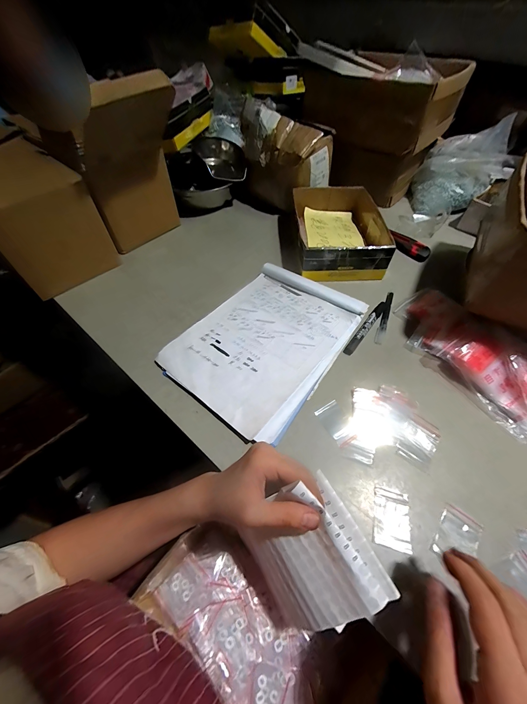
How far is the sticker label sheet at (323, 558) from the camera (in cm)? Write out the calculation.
Endpoints: (288, 486), (371, 619)
True span: about 16.1 cm
Span in the image = sqrt((371 - 288)^2 + (619 - 486)^2) = 157 px
Focal length: about 270 px
Depth = focal length * true span / span in the image = 270 * 16.1 / 157 = 27.7 cm
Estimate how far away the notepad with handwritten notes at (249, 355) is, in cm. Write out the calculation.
Endpoints: (328, 286), (227, 427)
True span: about 29.4 cm
Span in the image = sqrt((328 - 227)^2 + (427 - 286)^2) = 173 px
Depth = focal length * true span / span in the image = 270 * 29.4 / 173 = 45.9 cm
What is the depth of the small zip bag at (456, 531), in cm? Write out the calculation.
Endpoints: (447, 504), (476, 556)
True span: about 6.6 cm
Span in the image = sqrt((476 - 447)^2 + (556 - 504)^2) = 60 px
Depth = focal length * true span / span in the image = 270 * 6.6 / 60 = 29.7 cm
